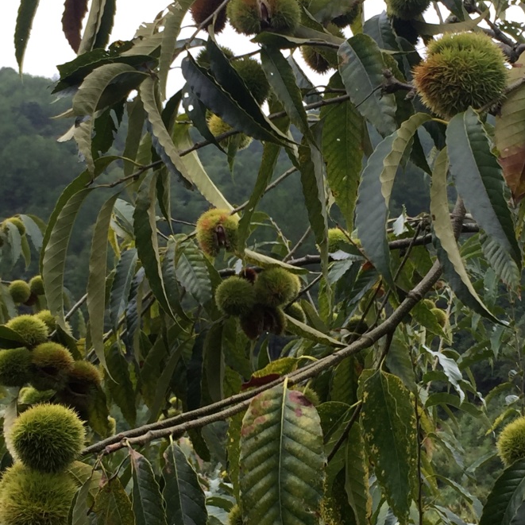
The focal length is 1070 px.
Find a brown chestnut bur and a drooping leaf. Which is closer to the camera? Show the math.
Brown chestnut bur: at (264, 10), depth ≈ 92.5 cm
Drooping leaf: at (282, 487), depth ≈ 69.3 cm
Depths: 69.3 < 92.5
Closer: drooping leaf
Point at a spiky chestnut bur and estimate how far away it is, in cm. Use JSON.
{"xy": [461, 74], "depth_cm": 80.4}
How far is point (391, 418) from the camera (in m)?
0.846
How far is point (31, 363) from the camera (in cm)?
104.5
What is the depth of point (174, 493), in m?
0.832
